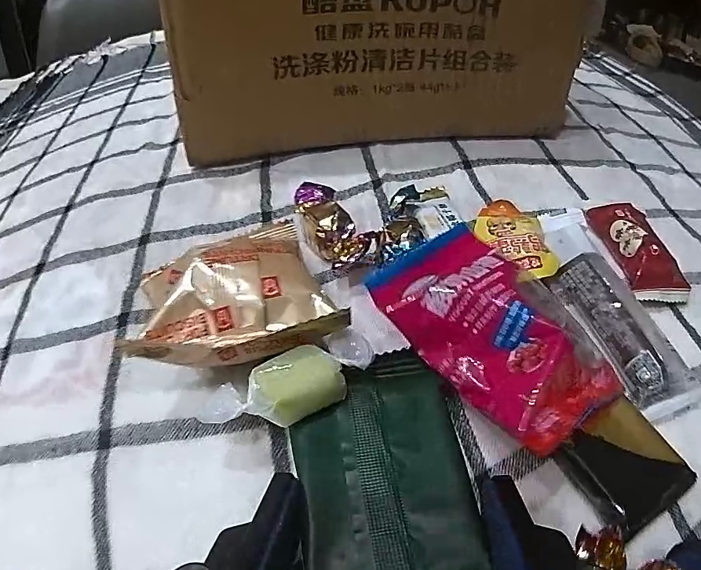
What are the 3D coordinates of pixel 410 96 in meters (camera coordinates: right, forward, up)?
(0.031, 0.255, 0.107)

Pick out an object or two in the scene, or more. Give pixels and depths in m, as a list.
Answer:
- red packet (637, 251): 0.188 m
- cardboard box (373, 35): 0.225 m
- biscuit pack (231, 310): 0.137 m
- yellow sachet (511, 235): 0.189 m
- dark green flat packet (381, 459): 0.118 m
- pale green candy (294, 385): 0.132 m

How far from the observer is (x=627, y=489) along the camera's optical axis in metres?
0.116

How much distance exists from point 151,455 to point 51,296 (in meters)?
0.107

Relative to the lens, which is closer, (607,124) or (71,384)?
(71,384)

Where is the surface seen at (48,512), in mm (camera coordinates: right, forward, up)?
(-102, 123, -69)

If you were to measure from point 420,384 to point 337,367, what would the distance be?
25mm

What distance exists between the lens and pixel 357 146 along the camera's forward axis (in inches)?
10.85

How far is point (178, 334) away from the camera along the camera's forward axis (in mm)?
135

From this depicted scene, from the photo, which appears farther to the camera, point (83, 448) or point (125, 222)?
point (125, 222)

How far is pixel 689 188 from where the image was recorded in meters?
0.264

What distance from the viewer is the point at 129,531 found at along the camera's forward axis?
120mm

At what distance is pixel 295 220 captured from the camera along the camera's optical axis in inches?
8.79

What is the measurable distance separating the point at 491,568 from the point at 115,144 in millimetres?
333

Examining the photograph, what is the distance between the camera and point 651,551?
109 mm

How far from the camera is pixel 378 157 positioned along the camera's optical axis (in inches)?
10.47

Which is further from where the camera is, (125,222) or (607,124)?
(607,124)

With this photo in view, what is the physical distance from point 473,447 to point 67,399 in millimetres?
146
